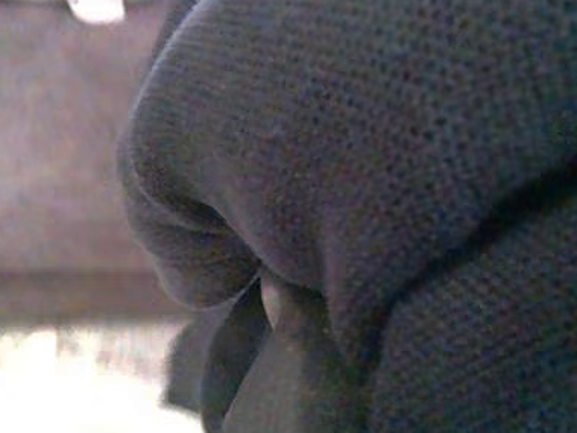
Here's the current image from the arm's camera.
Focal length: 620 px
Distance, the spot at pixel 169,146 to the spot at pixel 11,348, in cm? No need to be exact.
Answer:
89
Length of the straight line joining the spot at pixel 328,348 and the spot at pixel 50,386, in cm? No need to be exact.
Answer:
86
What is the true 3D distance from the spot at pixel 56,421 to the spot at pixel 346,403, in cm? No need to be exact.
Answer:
84
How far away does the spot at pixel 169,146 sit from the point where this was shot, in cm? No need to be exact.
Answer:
8
